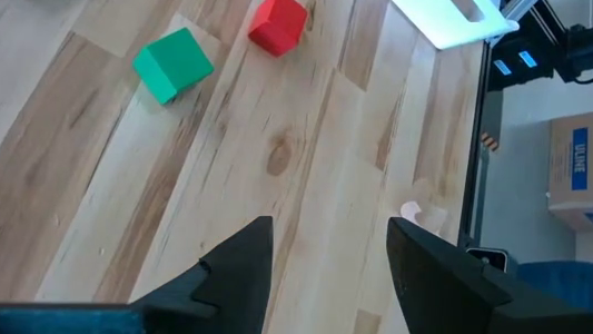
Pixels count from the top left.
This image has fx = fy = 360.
Vertically, in the tool's frame, how far is it from the tool tip's line to the green cube near <174, 64> in cm? 4.4 centimetres up
Robot, how far are your fingertips from the red cube near <278, 21> in cm? ~19.7 centimetres
What's the range from the camera to the green cube near <174, 64> in cm? ~20.9 centimetres
